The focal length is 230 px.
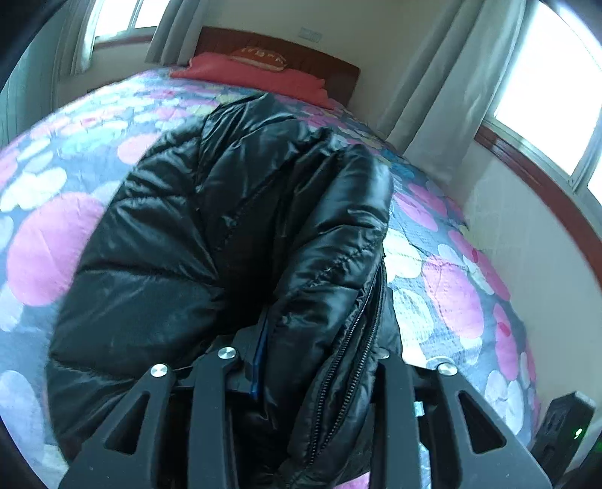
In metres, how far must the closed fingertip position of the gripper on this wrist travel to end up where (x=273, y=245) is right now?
0.04

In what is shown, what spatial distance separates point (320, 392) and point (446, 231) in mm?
566

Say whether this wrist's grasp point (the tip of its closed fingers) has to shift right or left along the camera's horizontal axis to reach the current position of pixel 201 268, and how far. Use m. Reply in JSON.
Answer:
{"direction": "left", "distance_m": 0.067}

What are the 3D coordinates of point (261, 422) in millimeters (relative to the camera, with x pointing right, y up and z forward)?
(-16, -61, 65)

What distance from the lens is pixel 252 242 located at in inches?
5.47

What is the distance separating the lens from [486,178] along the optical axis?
55.3 cm

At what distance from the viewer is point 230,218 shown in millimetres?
139

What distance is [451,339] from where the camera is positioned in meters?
0.27

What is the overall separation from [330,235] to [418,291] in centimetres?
26.4

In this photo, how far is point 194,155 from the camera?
0.499ft

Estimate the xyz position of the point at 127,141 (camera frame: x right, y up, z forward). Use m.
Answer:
(-0.339, 0.212, 0.301)

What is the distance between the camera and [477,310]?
33.0 cm

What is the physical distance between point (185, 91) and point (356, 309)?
97.9cm

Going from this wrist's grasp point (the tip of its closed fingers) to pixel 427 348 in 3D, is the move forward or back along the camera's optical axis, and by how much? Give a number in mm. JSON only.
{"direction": "forward", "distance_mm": 112}

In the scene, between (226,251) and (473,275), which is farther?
(473,275)

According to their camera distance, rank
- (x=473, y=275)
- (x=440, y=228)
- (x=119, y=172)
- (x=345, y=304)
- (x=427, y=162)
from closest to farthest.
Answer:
1. (x=345, y=304)
2. (x=119, y=172)
3. (x=473, y=275)
4. (x=440, y=228)
5. (x=427, y=162)

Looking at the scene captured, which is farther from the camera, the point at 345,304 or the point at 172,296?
the point at 172,296

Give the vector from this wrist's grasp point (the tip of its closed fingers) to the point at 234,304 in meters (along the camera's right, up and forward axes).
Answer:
(-0.046, 0.001, 0.012)

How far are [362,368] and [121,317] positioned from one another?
5.40 inches

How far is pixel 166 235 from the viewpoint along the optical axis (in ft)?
0.45

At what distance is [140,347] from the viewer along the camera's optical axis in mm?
103

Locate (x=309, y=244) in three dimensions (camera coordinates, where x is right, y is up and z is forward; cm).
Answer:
(0.2, 0.4, 10.6)

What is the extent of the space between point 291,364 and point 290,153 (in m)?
0.12

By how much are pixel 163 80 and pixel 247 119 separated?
1.19 m

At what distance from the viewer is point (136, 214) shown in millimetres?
131

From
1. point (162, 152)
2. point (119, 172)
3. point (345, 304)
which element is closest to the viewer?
point (345, 304)

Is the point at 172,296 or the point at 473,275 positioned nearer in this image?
the point at 172,296
